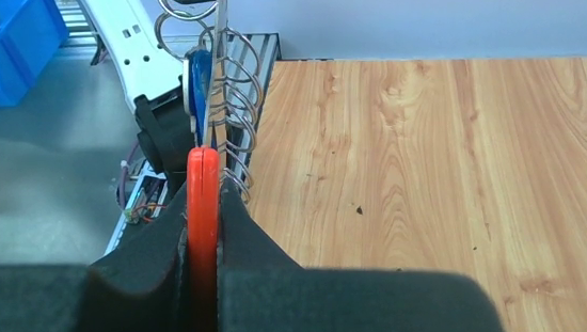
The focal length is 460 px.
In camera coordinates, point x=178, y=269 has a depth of 75 millimetres.
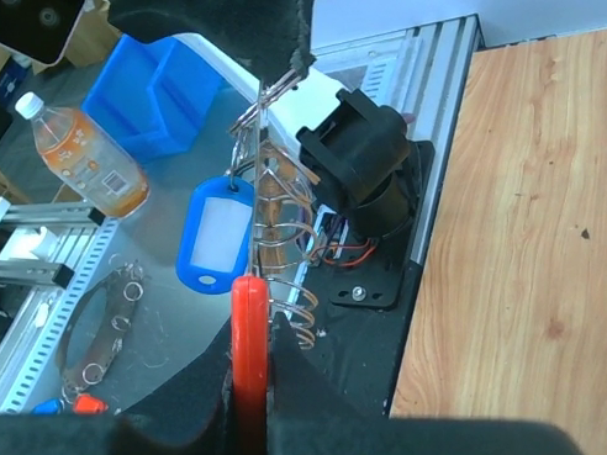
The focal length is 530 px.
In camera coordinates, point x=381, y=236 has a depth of 516 millimetres.
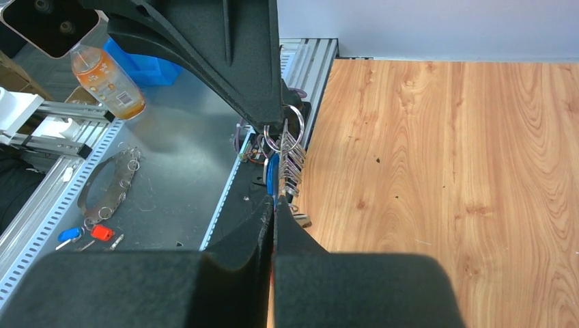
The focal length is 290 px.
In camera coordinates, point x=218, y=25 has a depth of 142 millimetres.
